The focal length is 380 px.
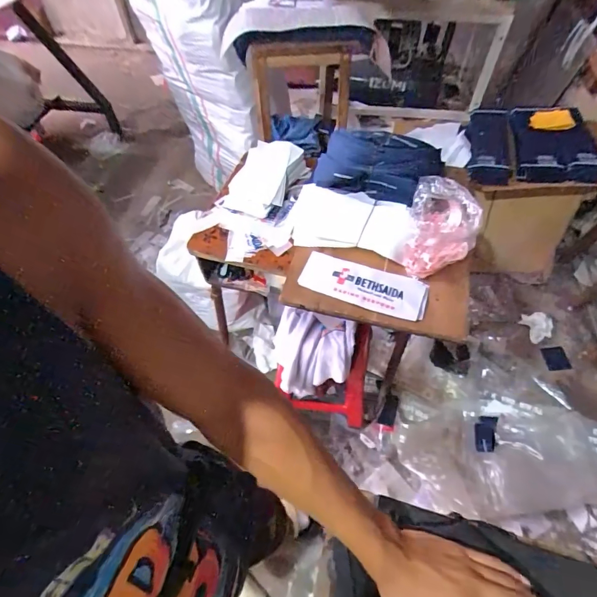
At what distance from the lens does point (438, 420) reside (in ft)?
4.55

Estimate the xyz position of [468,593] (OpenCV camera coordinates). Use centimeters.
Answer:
(17.1, 29.5, 38.5)

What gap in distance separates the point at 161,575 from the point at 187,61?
5.267 feet

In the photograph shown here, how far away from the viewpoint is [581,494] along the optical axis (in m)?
1.16

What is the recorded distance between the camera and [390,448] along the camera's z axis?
132.1cm

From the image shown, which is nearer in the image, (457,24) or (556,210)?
(556,210)

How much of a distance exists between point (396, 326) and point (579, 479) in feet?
2.96

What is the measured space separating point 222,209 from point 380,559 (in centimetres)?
85.7

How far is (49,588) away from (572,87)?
91.02 inches

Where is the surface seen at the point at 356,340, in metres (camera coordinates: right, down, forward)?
(0.159, 0.117, 1.067)

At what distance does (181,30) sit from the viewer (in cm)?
137.1

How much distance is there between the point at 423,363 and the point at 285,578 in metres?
0.85

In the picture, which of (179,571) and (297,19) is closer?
(179,571)

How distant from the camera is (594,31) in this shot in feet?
5.50

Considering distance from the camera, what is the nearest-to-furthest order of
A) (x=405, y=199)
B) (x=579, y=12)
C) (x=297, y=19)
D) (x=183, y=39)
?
(x=405, y=199) → (x=297, y=19) → (x=183, y=39) → (x=579, y=12)

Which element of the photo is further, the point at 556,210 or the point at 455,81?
the point at 455,81

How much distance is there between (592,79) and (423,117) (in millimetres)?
805

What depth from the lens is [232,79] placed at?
1.36 metres

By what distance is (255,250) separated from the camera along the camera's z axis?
931mm

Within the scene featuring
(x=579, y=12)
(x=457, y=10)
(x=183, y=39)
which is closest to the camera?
(x=183, y=39)

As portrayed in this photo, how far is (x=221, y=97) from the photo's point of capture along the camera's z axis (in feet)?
4.98

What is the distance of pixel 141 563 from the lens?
0.33 m

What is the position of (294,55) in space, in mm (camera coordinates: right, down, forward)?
(-11, -636, 1007)
